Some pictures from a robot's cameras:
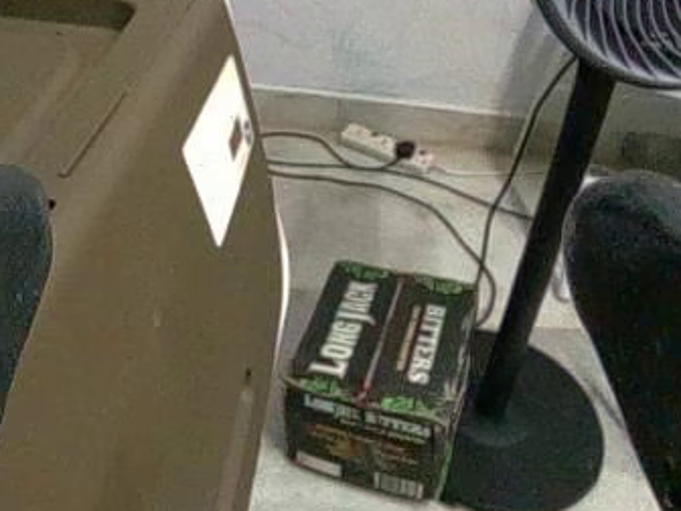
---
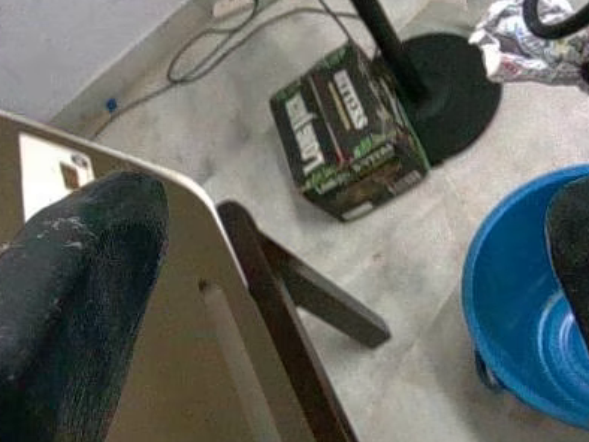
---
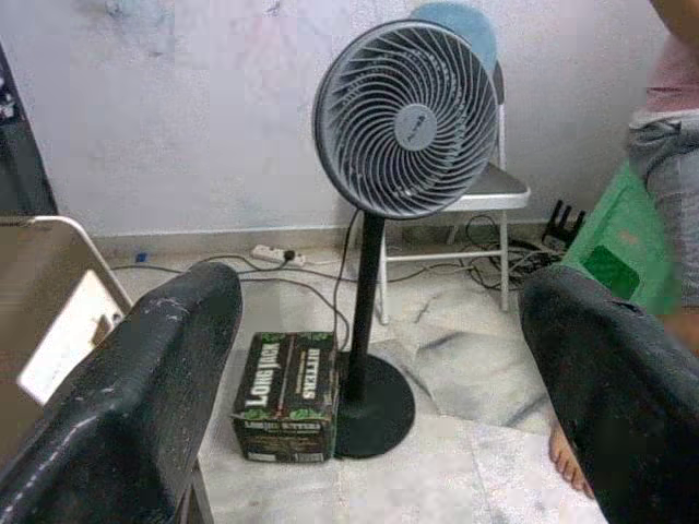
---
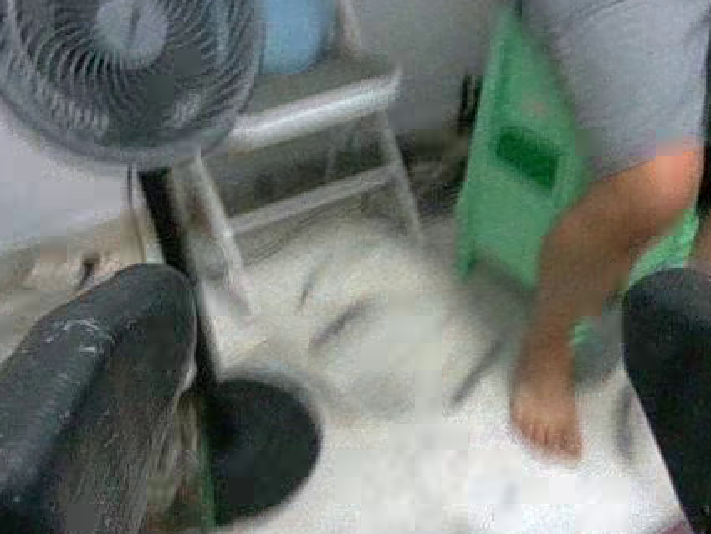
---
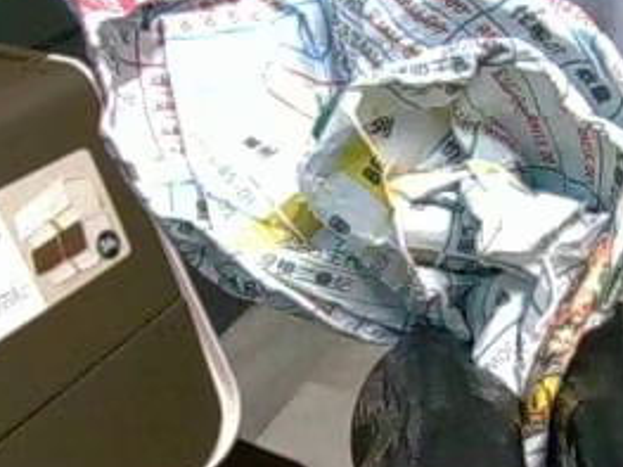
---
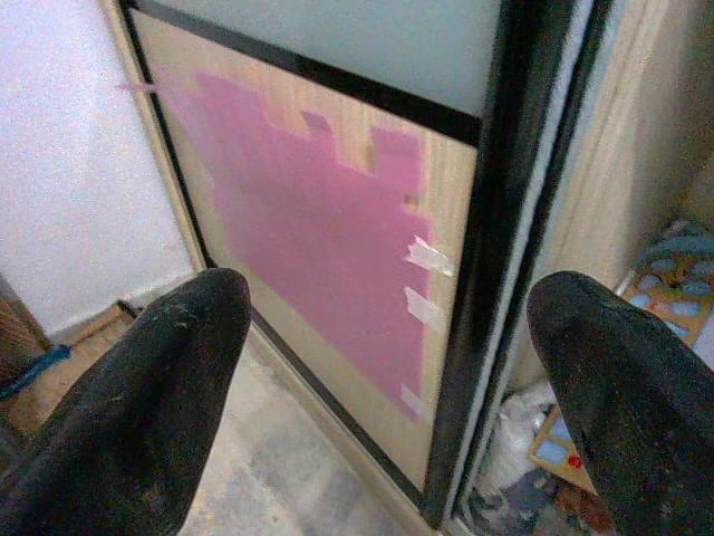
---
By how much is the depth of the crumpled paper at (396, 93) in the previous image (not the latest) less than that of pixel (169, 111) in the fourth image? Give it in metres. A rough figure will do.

0.56 metres

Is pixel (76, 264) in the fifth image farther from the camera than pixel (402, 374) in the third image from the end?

No

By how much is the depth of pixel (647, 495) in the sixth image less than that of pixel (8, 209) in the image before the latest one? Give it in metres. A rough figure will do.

0.32 metres

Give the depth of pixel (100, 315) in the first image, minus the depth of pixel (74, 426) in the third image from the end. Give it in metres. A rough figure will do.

0.18 metres

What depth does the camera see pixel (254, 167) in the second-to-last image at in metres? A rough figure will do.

0.10 metres

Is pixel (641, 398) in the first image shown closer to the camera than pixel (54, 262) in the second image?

No

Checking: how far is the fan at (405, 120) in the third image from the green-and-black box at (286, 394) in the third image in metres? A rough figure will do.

0.55 metres

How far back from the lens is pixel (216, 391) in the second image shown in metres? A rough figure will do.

0.34 metres

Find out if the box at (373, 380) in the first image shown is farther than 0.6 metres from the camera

Yes

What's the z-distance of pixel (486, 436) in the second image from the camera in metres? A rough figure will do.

0.81 metres

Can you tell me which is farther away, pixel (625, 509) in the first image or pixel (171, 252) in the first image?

Pixel (625, 509) in the first image

